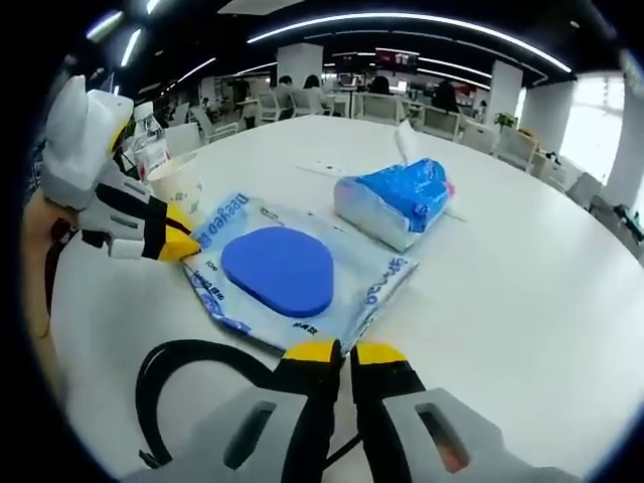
The depth of the surface at [493, 312] is 15.5 cm.
The depth of the blue tissue pack at [398, 201] is 19.7 cm.
The depth of the surface at [451, 295] is 17.1 cm.
The depth of the surface at [178, 217] is 17.2 cm.
